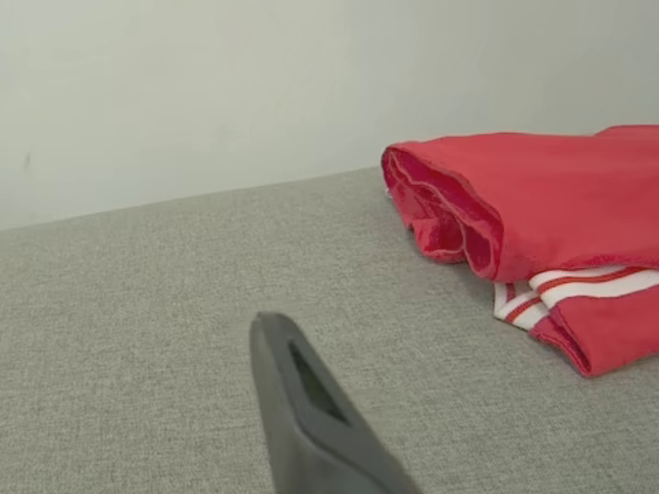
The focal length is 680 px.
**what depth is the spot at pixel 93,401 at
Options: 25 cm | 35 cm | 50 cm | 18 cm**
25 cm

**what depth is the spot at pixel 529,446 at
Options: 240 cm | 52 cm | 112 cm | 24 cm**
24 cm

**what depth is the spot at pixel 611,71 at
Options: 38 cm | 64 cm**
64 cm

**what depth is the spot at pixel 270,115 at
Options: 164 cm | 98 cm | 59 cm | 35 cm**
59 cm

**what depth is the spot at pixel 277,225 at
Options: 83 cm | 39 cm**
39 cm

